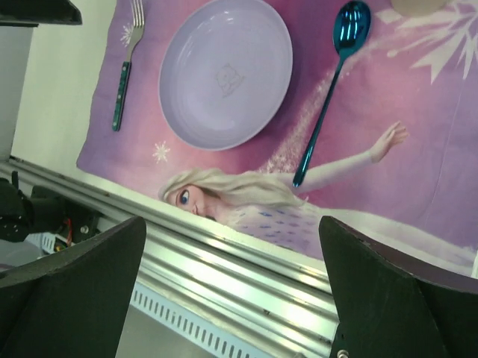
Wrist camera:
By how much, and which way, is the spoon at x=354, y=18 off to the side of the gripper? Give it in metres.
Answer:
0.128 metres to the right or so.
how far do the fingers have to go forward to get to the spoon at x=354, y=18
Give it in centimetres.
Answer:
That'd be 25.2 centimetres.
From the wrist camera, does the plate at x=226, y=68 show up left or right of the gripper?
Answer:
Left!
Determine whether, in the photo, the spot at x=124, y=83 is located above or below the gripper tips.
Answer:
The spot at x=124, y=83 appears above the gripper tips in the photo.
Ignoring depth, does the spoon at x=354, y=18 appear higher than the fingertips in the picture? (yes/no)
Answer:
Yes.
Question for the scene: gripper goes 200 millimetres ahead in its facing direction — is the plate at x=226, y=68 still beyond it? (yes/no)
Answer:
Yes
